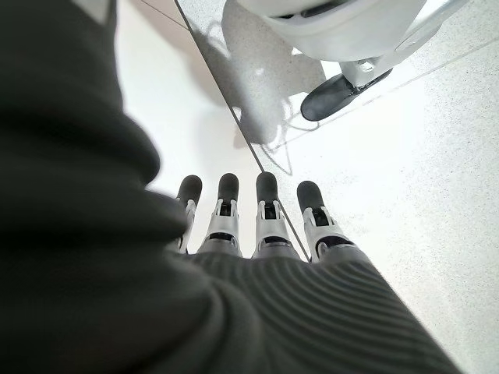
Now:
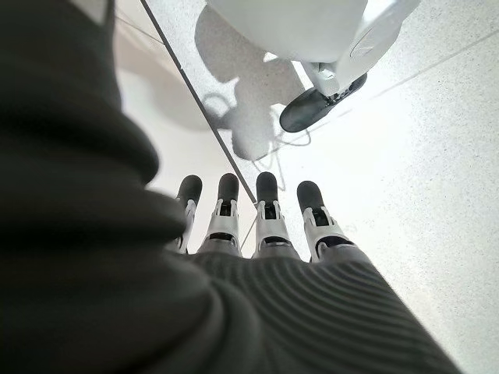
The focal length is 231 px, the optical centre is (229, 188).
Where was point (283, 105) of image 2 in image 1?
[305, 93]
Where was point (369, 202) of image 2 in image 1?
[387, 193]
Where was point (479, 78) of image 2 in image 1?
out of view
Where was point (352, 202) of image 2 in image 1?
[369, 192]
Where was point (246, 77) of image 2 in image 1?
[269, 64]
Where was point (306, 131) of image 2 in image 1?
[327, 119]
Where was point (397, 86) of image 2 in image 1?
[424, 75]
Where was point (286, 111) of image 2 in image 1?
[308, 99]
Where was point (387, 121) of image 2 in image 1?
[411, 112]
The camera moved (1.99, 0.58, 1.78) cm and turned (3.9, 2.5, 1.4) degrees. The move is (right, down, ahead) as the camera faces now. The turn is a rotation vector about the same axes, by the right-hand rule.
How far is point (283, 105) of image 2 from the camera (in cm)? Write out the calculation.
Match in image 1: (305, 93)
Lens distortion: small
With the camera's turn undone = (305, 93) rotated by (-3.9, -2.5, -1.4) degrees = (290, 110)
Parallax in x = 290 - 283 = 7 px, too small to triangulate
Depth ≈ 51.7 cm
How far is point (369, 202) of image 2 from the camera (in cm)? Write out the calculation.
Match in image 1: (387, 193)
Lens distortion: small
With the camera's turn undone = (387, 193) rotated by (-3.9, -2.5, -1.4) degrees = (373, 205)
Parallax in x = 373 - 369 = 4 px, too small to triangulate
Depth ≈ 51.0 cm
